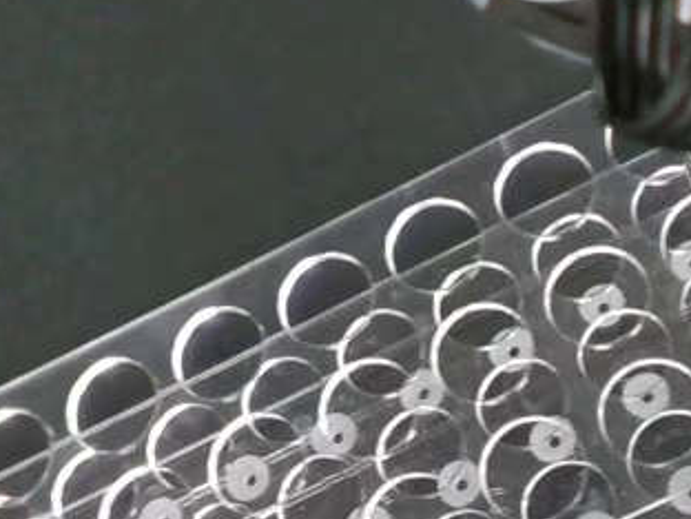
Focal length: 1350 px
1. What's the distance from my viewpoint to the rack seen at (399,484)? Reply in plain English.
317 millimetres, roughly.
2. What's the z-distance of the spot at (486,504) from the camera? Reply in plain English.
The depth is 308 millimetres.
3. Compare the spot at (408,85) with the spot at (461,458): which one is closer to the camera? Reply in plain English.
It's the spot at (461,458).
